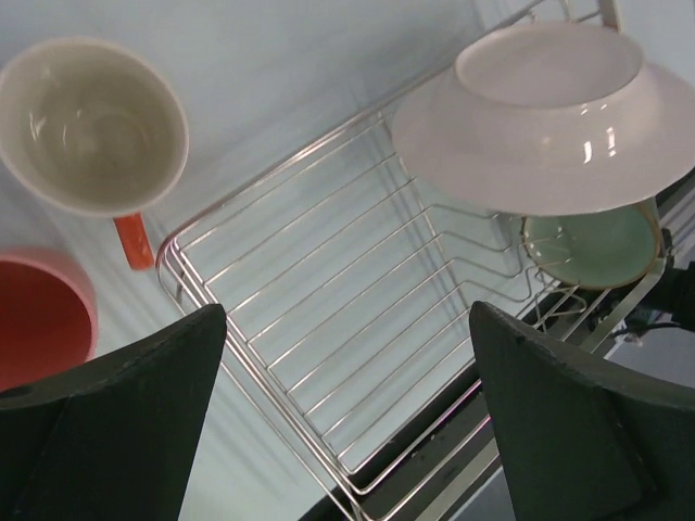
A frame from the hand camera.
**Does the gap between the lens and the spot at [339, 47] exceed 20 cm?**
Yes.

**distance camera the spot at [370, 329]**
It's roughly 41.4 cm from the lens.

**Distance of the spot at [74, 358] relative to the spot at [421, 208]?**
Close to 30.9 cm.

